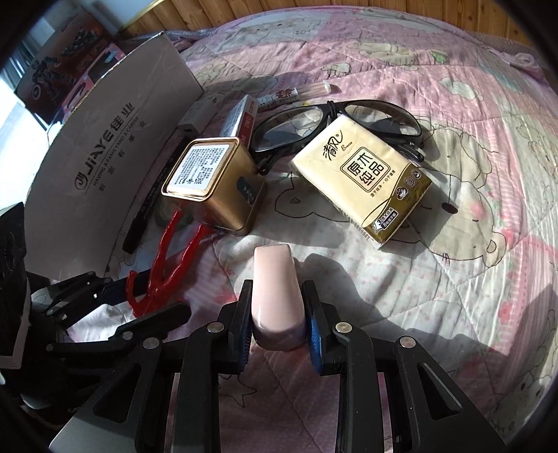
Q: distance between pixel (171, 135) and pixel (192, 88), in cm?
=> 7.7 cm
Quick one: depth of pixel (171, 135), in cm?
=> 23.4 cm
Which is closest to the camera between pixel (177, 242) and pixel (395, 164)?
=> pixel (395, 164)
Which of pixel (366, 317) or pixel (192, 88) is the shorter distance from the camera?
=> pixel (366, 317)
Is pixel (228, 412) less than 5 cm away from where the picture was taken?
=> no
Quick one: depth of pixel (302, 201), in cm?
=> 14.6 cm
